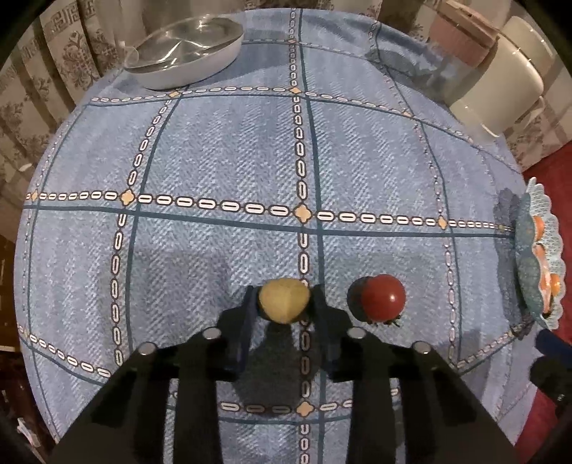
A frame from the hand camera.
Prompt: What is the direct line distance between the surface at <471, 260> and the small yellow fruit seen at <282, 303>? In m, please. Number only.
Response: 0.183

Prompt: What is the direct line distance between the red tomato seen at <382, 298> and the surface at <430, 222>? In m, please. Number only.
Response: 0.091

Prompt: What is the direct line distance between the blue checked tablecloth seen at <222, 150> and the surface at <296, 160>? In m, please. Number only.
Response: 0.056

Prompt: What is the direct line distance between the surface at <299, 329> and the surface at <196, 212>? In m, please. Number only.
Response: 0.099

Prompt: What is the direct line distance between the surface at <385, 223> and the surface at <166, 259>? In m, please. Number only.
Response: 0.152

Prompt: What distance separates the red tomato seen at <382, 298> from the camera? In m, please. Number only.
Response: 0.114

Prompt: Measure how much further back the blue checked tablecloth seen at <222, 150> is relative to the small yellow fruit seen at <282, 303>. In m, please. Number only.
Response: 0.040

